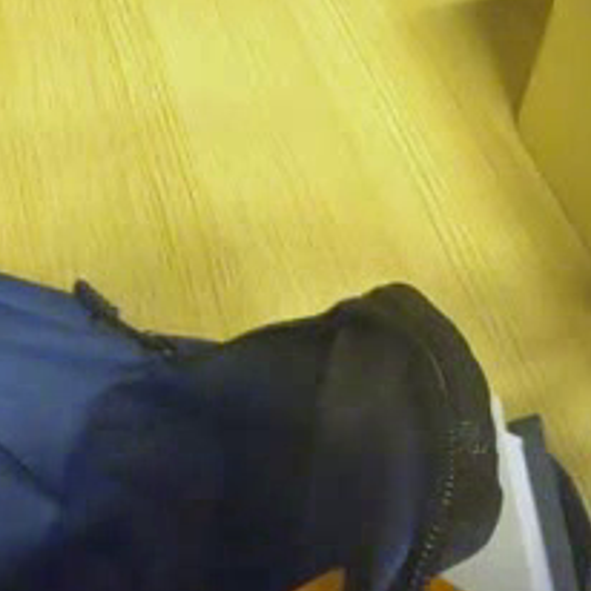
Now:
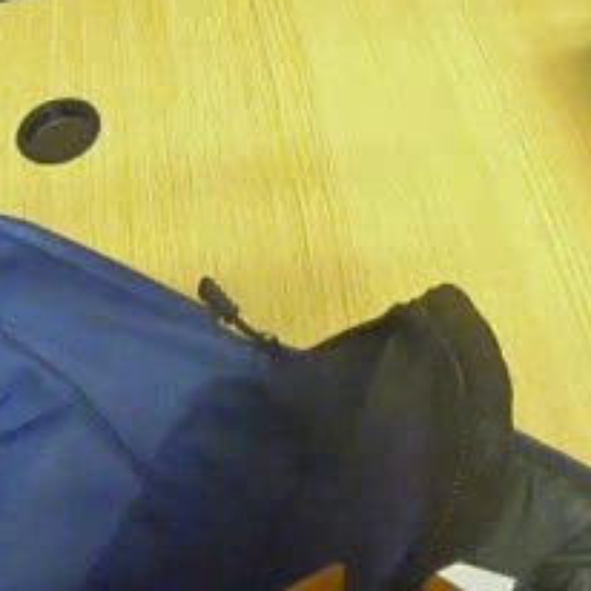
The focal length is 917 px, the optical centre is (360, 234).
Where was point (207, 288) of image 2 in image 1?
[83, 291]
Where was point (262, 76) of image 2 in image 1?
[107, 59]
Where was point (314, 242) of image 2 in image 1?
[179, 233]
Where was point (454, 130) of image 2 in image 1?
[316, 103]
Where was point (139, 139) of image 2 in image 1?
out of view
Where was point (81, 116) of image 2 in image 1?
out of view
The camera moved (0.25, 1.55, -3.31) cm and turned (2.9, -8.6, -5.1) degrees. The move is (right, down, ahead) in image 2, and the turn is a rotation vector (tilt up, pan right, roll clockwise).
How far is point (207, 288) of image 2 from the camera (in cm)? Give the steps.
Match in image 1: (83, 291)
Lens distortion: too large to triangulate
Estimated depth ≈ 52.1 cm
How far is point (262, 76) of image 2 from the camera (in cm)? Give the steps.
Match in image 1: (107, 59)
Lens distortion: too large to triangulate
Estimated depth ≈ 61.8 cm
